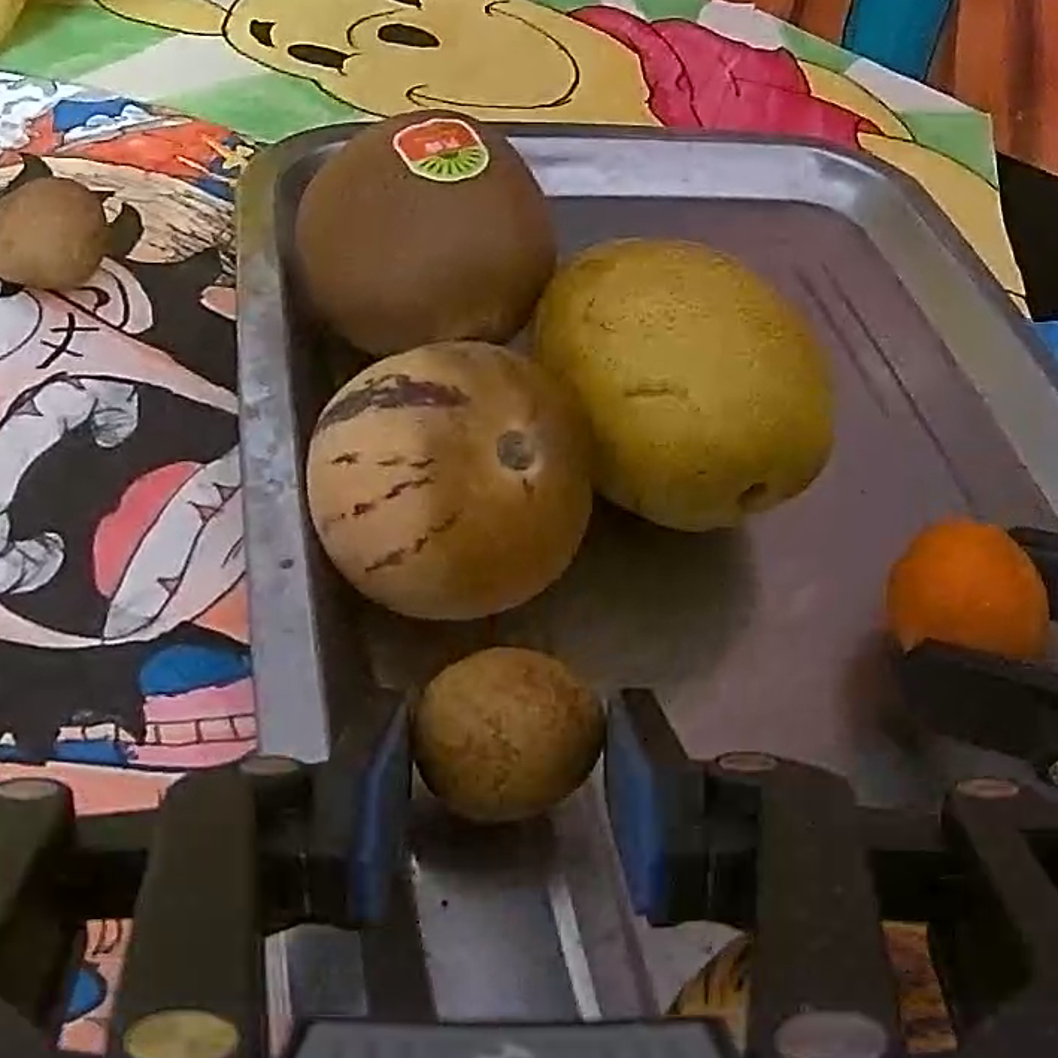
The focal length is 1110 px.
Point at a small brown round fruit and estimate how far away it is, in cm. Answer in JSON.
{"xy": [509, 730], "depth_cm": 14.0}
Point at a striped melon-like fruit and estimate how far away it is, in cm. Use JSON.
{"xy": [448, 479], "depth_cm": 17.5}
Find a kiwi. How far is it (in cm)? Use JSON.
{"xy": [424, 233], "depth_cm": 22.3}
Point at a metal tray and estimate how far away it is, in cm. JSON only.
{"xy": [812, 193], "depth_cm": 33.0}
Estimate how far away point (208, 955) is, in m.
0.069
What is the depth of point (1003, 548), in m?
0.191
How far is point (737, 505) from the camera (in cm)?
20.1
